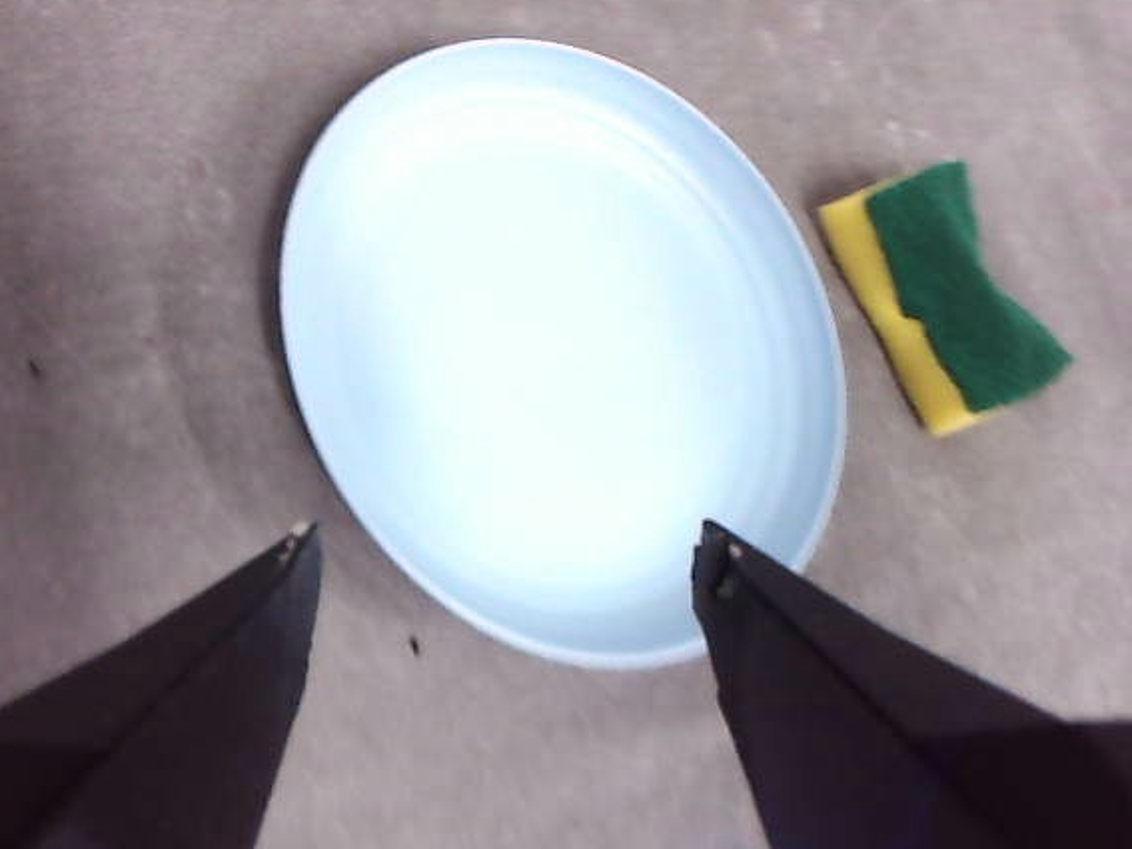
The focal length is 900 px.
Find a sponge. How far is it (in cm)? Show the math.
Position in the image: (965, 348)
Opposite edges: (887, 182), (1003, 405)
Apparent size = sqrt((1003 - 887)^2 + (405 - 182)^2) = 251 px
Actual size ≈ 10.1 cm
Depth = focal length * actual size / apparent size = 900 * 10.1 / 251 = 36.2 cm
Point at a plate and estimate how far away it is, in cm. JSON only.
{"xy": [562, 348], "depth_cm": 30.6}
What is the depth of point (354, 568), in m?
0.259
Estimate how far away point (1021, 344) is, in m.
0.370
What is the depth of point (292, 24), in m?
0.304
